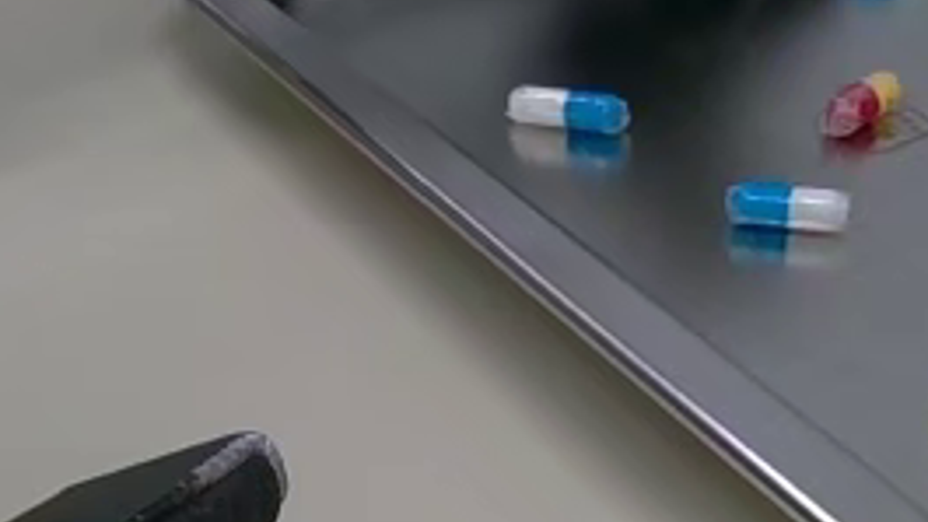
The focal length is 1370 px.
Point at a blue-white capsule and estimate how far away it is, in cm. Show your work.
Location: (754, 201)
Edge pixels: (726, 199), (848, 212)
Span in the image = √((848 - 726)² + (212 - 199)²) = 123 px
Actual span ≈ 2.2 cm
Depth = focal length · actual span / span in the image = 1370 · 2.2 / 123 = 24.5 cm
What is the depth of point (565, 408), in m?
0.219
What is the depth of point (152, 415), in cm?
22.1
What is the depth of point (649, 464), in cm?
20.8
